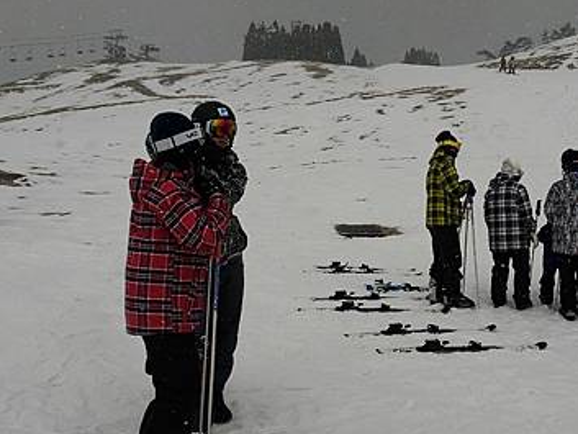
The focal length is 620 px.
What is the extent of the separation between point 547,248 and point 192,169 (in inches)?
261

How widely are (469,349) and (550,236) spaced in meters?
2.62

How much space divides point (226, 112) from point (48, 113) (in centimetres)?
5149

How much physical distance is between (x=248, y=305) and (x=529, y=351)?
4.21 m

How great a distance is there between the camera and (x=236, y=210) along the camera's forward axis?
1841cm

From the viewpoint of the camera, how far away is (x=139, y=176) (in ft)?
13.1

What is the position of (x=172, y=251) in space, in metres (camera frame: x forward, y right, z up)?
(4.07, -0.75, -0.22)

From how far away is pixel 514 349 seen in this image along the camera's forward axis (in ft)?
23.2

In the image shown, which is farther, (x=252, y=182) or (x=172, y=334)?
(x=252, y=182)

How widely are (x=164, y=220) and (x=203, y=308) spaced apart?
0.78 m

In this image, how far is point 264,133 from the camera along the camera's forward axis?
33.7m

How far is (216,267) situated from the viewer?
4.55m

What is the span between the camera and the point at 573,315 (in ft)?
27.7

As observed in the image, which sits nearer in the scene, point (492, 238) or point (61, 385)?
point (61, 385)

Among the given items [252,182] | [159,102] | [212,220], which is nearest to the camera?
[212,220]

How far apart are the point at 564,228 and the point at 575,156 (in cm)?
106

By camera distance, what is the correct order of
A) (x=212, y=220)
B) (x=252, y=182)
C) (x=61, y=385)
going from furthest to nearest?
(x=252, y=182) > (x=61, y=385) > (x=212, y=220)

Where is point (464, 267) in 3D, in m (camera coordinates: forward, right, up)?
(11.42, 3.31, -0.96)

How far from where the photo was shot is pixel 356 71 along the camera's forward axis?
69.7 m

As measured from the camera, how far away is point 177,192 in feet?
12.9

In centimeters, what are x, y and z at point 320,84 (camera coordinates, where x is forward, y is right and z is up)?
(5902, 302, 1264)

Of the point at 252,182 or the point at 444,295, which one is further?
the point at 252,182

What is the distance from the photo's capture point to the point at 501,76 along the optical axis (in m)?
44.8
